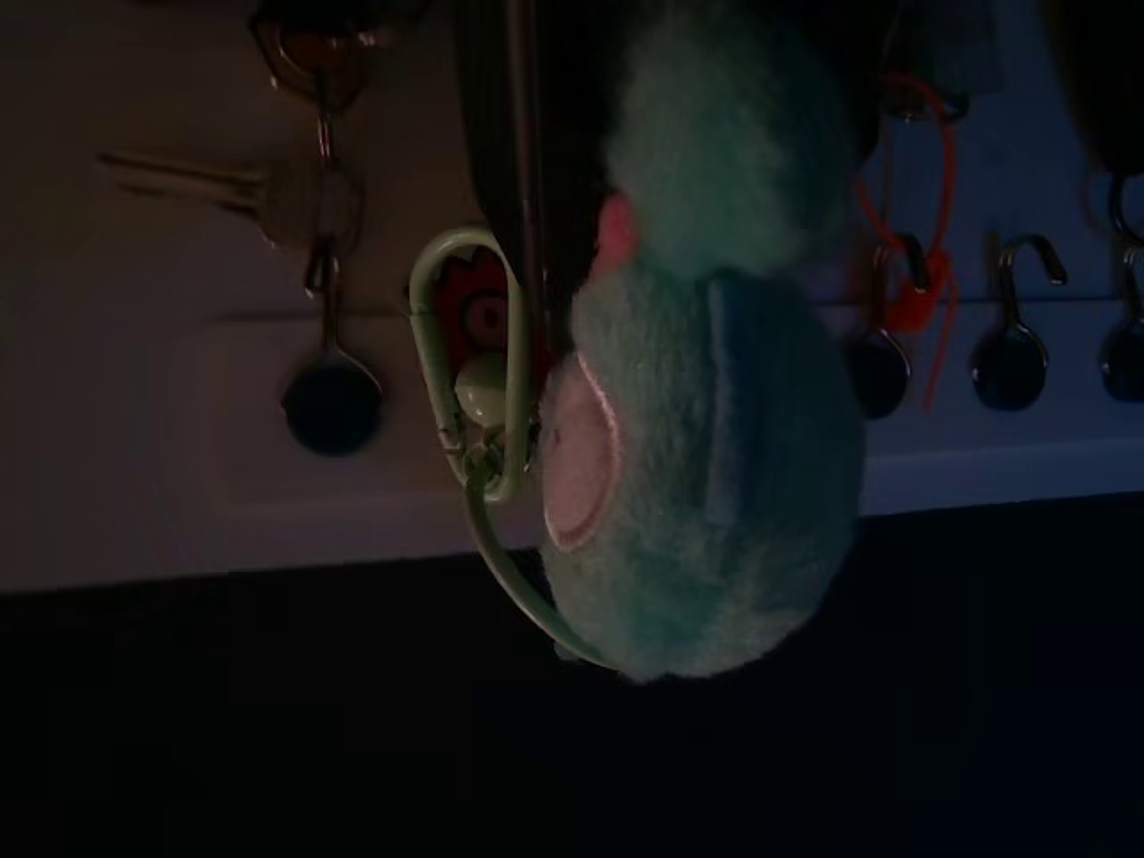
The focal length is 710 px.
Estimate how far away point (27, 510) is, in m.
0.13
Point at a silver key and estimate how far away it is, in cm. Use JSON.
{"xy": [299, 201], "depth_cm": 13.0}
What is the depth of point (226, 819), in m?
0.15
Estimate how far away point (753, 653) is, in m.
0.07
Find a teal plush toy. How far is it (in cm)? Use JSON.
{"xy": [701, 442], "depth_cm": 5.9}
